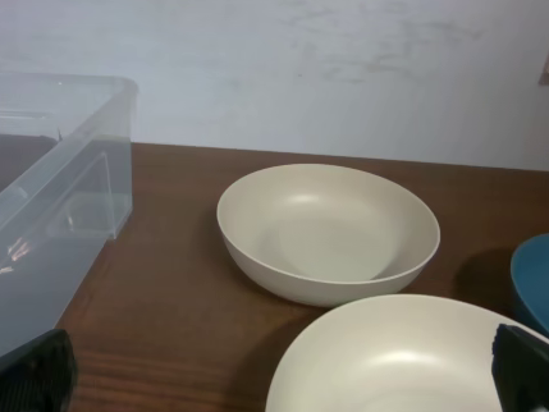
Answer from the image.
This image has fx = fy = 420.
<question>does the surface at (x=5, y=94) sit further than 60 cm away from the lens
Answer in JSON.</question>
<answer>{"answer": false}</answer>
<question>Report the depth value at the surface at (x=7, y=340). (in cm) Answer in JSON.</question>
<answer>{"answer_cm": 24.7}</answer>
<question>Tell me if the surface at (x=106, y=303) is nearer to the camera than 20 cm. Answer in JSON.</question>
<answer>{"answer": false}</answer>
